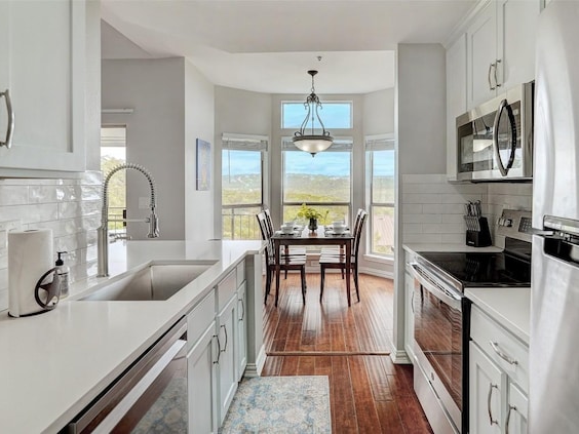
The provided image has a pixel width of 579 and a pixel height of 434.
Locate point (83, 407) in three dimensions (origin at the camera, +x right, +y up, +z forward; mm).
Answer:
(-404, -375, 832)

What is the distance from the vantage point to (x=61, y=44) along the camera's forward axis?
1.31 meters

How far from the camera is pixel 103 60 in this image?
4.43 m

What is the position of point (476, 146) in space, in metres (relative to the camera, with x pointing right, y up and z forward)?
(1.09, 0.41, 2.44)

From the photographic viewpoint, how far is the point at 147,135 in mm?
4437

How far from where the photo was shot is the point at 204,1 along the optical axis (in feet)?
8.37

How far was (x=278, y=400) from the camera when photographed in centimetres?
264

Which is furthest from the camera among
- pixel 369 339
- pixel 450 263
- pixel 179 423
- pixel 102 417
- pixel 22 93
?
pixel 369 339

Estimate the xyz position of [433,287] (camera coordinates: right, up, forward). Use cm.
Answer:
(76, -37, 220)

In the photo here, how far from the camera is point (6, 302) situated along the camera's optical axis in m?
1.43

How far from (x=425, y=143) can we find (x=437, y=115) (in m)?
0.23

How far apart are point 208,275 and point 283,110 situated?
493 cm

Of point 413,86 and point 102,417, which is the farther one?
point 413,86

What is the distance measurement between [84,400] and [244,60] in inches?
170

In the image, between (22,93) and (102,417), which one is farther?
(22,93)

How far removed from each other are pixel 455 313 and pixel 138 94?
12.7 ft

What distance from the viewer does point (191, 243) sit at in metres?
3.16

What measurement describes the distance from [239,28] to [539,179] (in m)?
2.51

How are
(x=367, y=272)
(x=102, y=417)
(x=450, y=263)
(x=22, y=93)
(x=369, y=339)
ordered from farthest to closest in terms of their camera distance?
(x=367, y=272) → (x=369, y=339) → (x=450, y=263) → (x=22, y=93) → (x=102, y=417)

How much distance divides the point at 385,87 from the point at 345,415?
4770 mm

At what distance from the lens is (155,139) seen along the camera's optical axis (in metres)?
4.43

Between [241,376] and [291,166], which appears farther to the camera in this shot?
[291,166]

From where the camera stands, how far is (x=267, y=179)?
6505 mm
